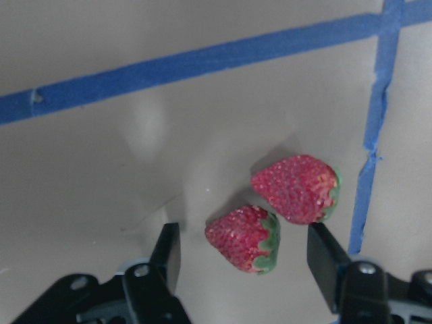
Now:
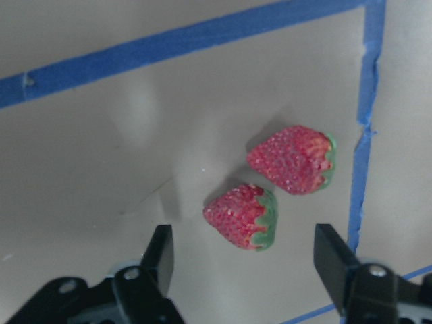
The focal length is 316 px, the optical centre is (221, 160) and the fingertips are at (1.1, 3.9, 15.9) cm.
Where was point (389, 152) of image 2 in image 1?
[393, 178]
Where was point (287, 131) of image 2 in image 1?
[294, 162]
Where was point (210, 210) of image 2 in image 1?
[213, 231]
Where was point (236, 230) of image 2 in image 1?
[239, 253]
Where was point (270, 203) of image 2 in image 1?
[273, 227]
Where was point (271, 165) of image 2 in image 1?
[275, 194]
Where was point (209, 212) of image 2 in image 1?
[211, 233]
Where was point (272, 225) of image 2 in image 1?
[274, 249]
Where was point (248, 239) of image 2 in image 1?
[250, 263]
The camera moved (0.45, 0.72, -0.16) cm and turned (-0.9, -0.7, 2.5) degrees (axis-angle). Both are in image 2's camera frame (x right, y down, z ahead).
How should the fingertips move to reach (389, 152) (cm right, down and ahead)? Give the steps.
Match in image 1: (393, 178)
Lens distortion: small
Corrected for the turn = (393, 178) rotated by (0.9, 0.7, -2.5) degrees = (398, 165)
Shift in y = 165 - 152 = 13 px
Pixels from centre = 165 - 160 = 5 px
Depth = (focal length * move down - pixels from centre * move ahead) / shift = (316 * 0.72 - 5 * (-0.16)) / 13 = (227.52 - (-0.8)) / 13 = 228.32 / 13 = 17.6 cm
Right of the camera = (x - centre x) * depth / focal length = (389 - 221) * 17.6 / 316 = 9.4 cm
Down from the camera = (y - centre y) * depth / focal length = (152 - 160) * 17.6 / 316 = -0.4 cm
Offset = (right, down, depth) - fingertips = (9.4, -0.4, 17.6) - (1.1, 3.9, 15.9) = (8.3, -4.3, 1.7) cm
Between the fingers? no
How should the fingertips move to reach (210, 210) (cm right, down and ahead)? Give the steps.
Match in image 1: (213, 231)
Lens distortion: small
Corrected for the turn = (213, 231) rotated by (0.9, 0.7, -2.5) degrees = (220, 226)
Shift in y = 226 - 210 = 16 px
Pixels from centre = 226 - 160 = 66 px
Depth = (focal length * move down - pixels from centre * move ahead) / shift = (316 * 0.72 - 66 * (-0.16)) / 16 = (227.52 - (-10.56)) / 16 = 238.08 / 16 = 14.9 cm
Right of the camera = (x - centre x) * depth / focal length = (210 - 221) * 14.9 / 316 = -0.5 cm
Down from the camera = (y - centre y) * depth / focal length = (210 - 160) * 14.9 / 316 = 2.4 cm
Offset = (right, down, depth) - fingertips = (-0.5, 2.4, 14.9) - (1.1, 3.9, 15.9) = (-1.6, -1.5, -1.0) cm
Between the fingers? maybe
